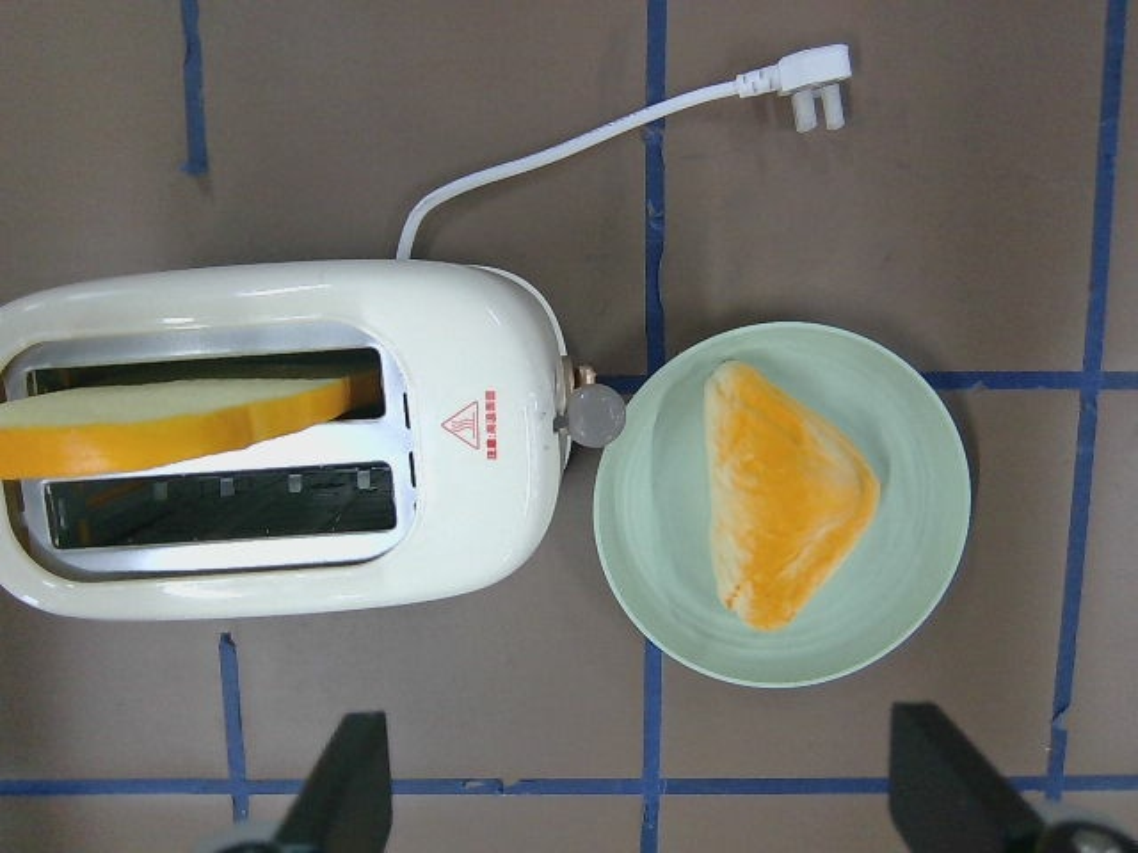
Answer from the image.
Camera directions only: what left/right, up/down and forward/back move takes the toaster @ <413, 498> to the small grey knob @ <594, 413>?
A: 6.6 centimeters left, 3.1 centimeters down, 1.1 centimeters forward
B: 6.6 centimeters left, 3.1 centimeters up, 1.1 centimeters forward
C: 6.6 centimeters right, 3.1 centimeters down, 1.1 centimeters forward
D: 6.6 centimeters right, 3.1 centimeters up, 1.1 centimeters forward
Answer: D
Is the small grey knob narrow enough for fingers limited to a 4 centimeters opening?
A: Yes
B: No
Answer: A
